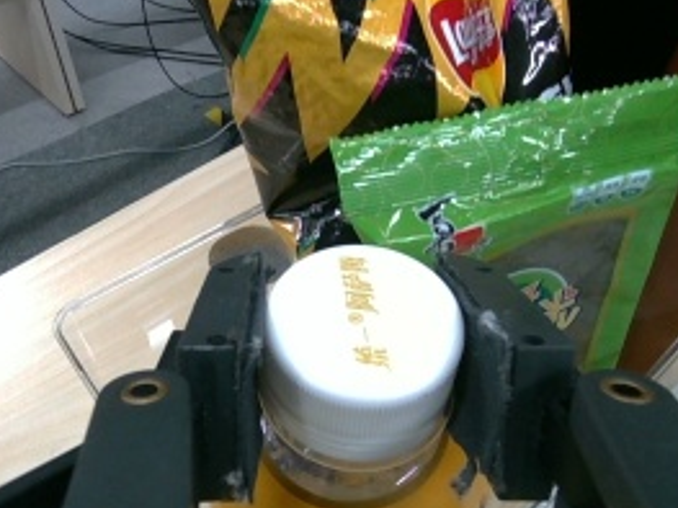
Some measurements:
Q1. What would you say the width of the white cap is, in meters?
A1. 0.026 m.

